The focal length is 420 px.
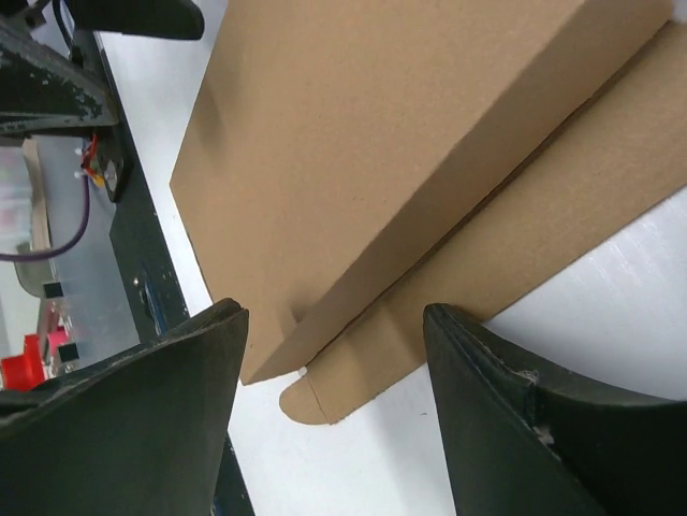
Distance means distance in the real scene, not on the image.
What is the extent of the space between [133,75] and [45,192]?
52.0 centimetres

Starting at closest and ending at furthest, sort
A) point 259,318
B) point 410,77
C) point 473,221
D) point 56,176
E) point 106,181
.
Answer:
point 410,77 → point 473,221 → point 259,318 → point 106,181 → point 56,176

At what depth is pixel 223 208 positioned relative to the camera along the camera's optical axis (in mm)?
197

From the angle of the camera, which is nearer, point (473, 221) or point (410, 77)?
point (410, 77)

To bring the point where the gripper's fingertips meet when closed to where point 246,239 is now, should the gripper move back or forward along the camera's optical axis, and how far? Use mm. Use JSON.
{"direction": "forward", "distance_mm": 35}

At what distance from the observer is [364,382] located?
19.1 cm

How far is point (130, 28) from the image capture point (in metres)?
0.223

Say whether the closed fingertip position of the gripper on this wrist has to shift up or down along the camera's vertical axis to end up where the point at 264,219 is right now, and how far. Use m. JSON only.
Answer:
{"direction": "up", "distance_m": 0.033}

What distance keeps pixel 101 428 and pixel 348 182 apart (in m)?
0.095

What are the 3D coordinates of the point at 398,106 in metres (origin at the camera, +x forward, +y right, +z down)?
(0.115, 0.016, -0.041)

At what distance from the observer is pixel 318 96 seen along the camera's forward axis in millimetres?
139

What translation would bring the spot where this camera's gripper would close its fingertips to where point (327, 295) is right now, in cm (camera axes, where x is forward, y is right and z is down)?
(0.1, -0.2, -0.4)

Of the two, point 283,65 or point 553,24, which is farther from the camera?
point 283,65

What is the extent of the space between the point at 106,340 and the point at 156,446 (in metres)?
0.544

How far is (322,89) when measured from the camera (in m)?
0.137

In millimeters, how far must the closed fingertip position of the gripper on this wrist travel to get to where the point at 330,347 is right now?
63

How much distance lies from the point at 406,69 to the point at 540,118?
0.122 ft

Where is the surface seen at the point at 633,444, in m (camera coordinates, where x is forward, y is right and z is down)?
(0.047, 0.033, 0.022)

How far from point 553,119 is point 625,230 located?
1.37 inches

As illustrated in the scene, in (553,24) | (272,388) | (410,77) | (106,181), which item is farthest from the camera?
(106,181)

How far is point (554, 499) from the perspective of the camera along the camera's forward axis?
0.064m

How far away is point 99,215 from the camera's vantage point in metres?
0.496

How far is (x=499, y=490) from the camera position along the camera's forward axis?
0.079m

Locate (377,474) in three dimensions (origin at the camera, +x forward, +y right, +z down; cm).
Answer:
(19.3, 1.7, 10.1)

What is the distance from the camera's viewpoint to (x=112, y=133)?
1.294 feet

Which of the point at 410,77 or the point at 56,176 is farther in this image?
the point at 56,176

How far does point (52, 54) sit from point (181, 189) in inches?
3.61
